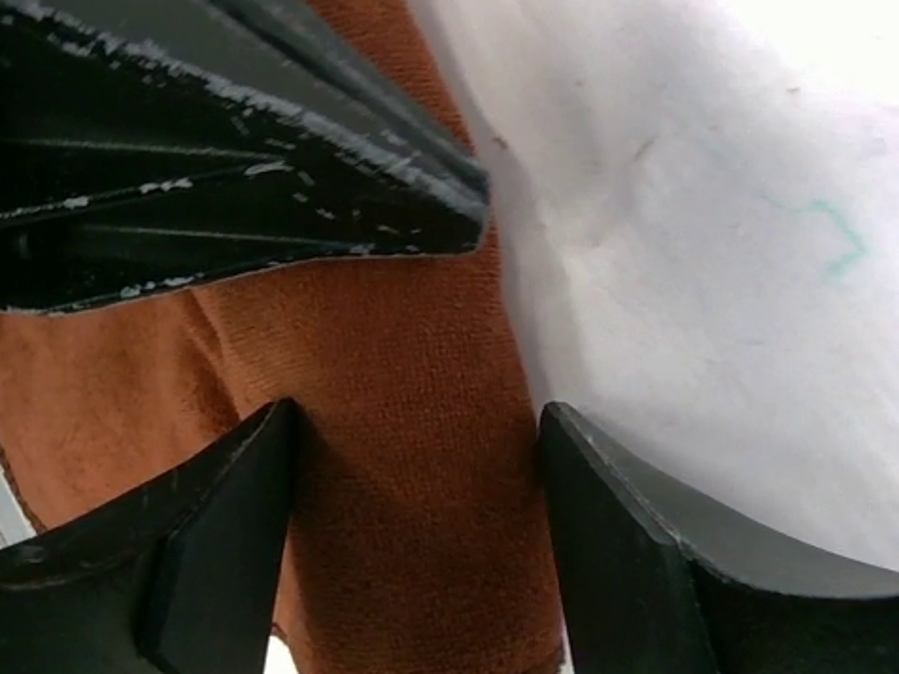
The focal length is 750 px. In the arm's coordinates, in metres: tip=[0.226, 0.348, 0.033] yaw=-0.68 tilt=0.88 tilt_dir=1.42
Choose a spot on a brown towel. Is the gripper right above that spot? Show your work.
Brown towel: at (418, 597)
Spot straight below the gripper: (416, 420)
Gap right in the image ≈ 0.010 m
Gap up in the image ≈ -0.028 m
Image right, in the arm's axes = (cos(yaw), sin(yaw)) = (cos(-0.68), sin(-0.68)) = (0.778, -0.629)
Image up, in the arm's axes = (-sin(yaw), cos(yaw)) = (0.629, 0.778)
Move = gap right × image right + gap up × image up = 0.010 × (0.778, -0.629) + (-0.028) × (0.629, 0.778) = (-0.010, -0.028) m
New position = tip + move = (0.226, 0.348) + (-0.010, -0.028) = (0.216, 0.320) m
Distance to move = √((-0.010)² + (-0.028)²) = 0.030 m
Lined up (within 0.02 m)? 0.030 ≥ 0.02, so no
